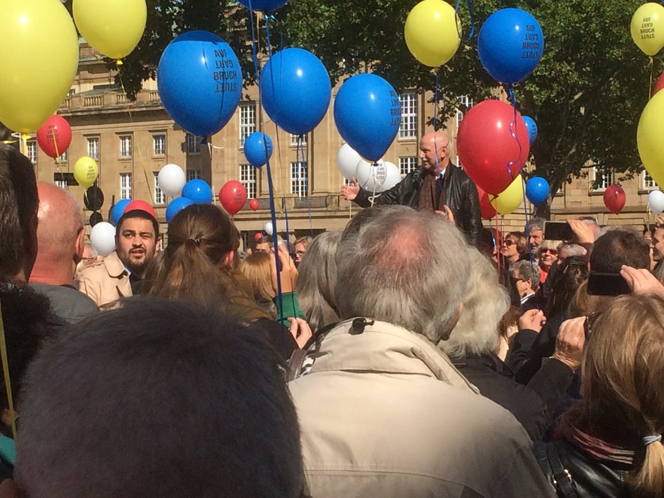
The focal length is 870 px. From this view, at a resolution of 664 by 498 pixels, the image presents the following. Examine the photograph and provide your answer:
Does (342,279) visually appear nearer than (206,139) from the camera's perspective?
Yes

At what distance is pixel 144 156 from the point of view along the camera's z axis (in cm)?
5144

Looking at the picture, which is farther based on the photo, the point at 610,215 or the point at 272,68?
the point at 610,215

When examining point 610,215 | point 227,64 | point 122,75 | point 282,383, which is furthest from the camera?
point 610,215

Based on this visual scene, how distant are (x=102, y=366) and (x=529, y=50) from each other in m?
8.36

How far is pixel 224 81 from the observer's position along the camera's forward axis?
6562 millimetres

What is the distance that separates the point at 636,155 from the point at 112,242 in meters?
16.3

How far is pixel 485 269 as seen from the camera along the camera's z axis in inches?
114

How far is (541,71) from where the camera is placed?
70.9 ft

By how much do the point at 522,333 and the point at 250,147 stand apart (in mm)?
10547

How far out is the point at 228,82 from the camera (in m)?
6.61

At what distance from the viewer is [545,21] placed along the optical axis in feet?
69.9

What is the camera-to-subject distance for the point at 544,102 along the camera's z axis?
80.4ft

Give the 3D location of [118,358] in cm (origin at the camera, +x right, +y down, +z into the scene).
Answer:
(-25, 13, 103)

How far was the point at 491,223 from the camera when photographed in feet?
121

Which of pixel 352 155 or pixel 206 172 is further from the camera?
pixel 206 172

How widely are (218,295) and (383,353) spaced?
0.70m

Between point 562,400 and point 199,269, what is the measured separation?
4.70ft

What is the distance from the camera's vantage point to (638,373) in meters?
2.16

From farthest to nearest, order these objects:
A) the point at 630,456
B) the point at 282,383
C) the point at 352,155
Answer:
the point at 352,155 > the point at 630,456 > the point at 282,383

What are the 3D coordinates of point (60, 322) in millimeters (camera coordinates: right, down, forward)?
(-549, 148, 1751)

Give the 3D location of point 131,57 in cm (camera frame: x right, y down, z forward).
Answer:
(-443, -423, 1917)

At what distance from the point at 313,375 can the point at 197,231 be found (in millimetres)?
1577
